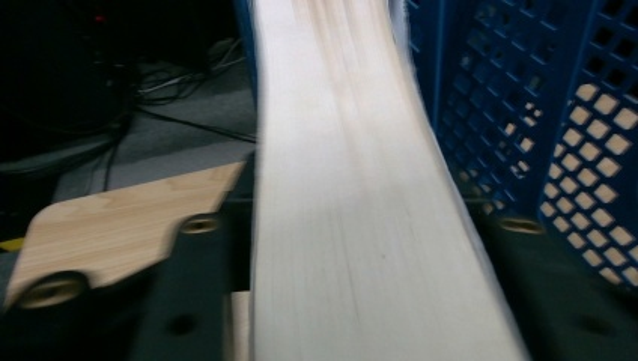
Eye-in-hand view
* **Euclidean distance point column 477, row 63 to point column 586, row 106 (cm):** 9.4
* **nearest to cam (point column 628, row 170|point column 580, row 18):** point column 580, row 18
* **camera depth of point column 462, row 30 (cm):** 24.9
